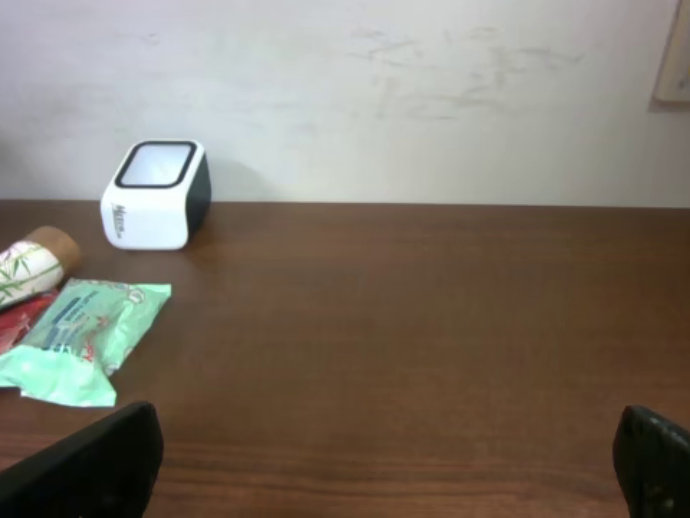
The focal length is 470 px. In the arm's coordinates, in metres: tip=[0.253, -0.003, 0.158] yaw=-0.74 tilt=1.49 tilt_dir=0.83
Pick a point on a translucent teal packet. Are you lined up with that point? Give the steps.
Translucent teal packet: at (62, 361)
Going straight down, the gripper lands: below the image
Offset right in the image ≈ -0.211 m
Offset up in the image ≈ 0.164 m
Image right, in the arm's axes = (cos(yaw), sin(yaw)) = (cos(-0.74), sin(-0.74)) = (0.738, -0.674)
Image up, in the arm's axes = (-sin(yaw), cos(yaw)) = (0.674, 0.738)
Move = offset right × image right + offset up × image up = -0.211 × (0.738, -0.674) + 0.164 × (0.674, 0.738) = (-0.045, 0.263) m
Goal = tip + move = (0.253, -0.003) + (-0.045, 0.263) = (0.208, 0.260) m
Length of the move = √((-0.045)² + 0.263²) = 0.267 m
Lined up (within 0.02 m)? 0.267 ≥ 0.02, so no
